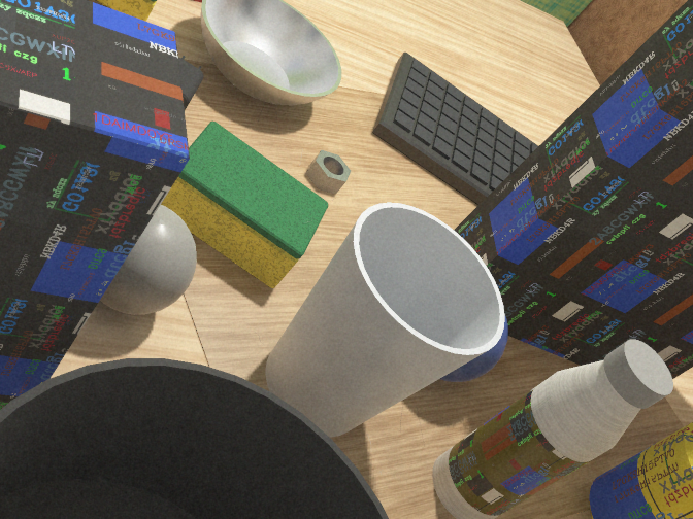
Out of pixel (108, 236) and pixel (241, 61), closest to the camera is pixel (108, 236).
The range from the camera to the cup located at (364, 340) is 38 centimeters.
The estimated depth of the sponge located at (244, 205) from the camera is 47 centimeters.
